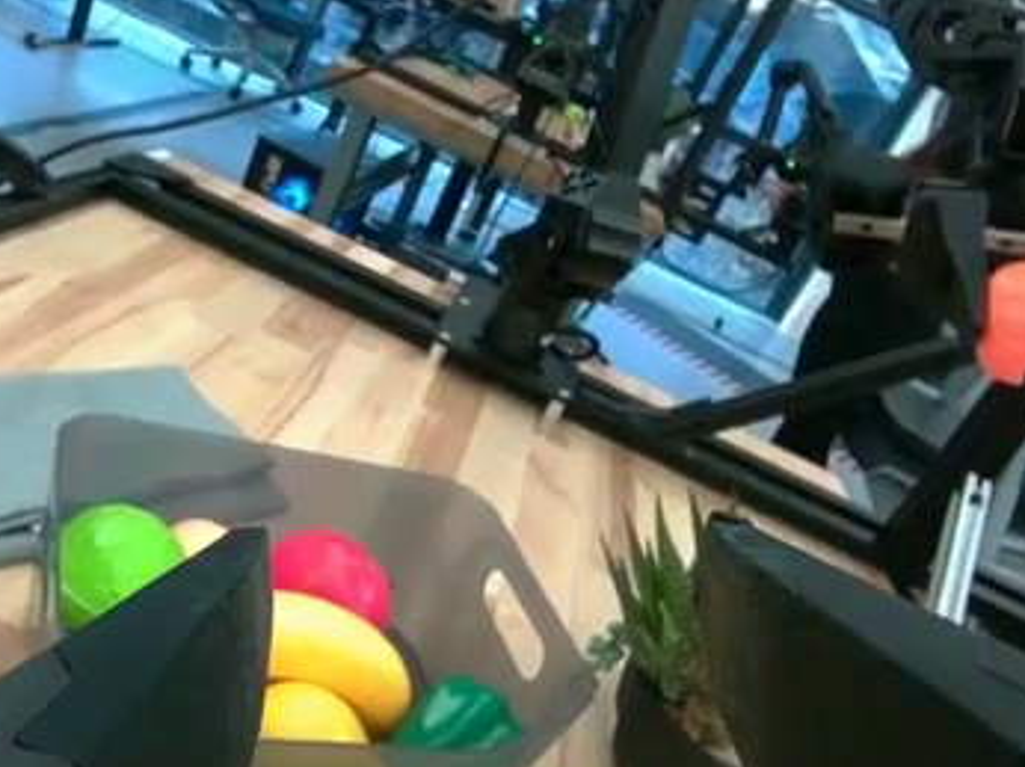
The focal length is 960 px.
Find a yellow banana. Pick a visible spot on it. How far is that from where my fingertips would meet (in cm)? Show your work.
Where the fingertips would meet: at (477, 565), depth ≈ 11.0 cm
Yellow banana: at (336, 652), depth ≈ 35.4 cm
Forward = object depth − fingertip depth = 35.4 − 11.0 = 24.4 cm
Right of the fingertips ≈ -2.9 cm
Down from the fingertips ≈ 7.5 cm
Distance = √(forward² + right² + down²) = √(24.4² + (-2.9)² + 7.5²) = 25.7 cm
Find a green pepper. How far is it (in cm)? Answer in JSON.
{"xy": [460, 718], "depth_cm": 35.9}
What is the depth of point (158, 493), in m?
0.400
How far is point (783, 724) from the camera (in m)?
0.085
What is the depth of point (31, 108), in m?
3.664
